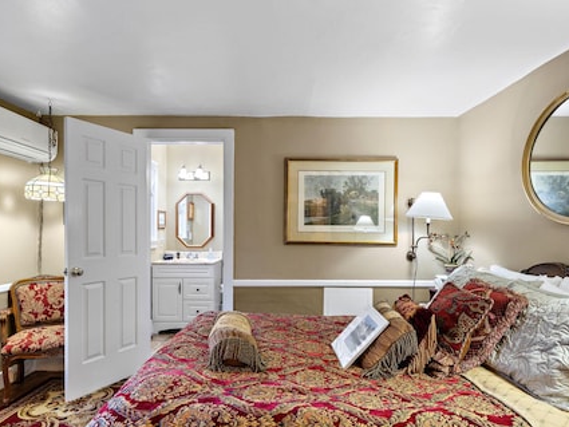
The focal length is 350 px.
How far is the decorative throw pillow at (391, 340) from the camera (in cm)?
157.6
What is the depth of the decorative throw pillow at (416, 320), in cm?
175.1
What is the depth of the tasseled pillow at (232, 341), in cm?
156.5
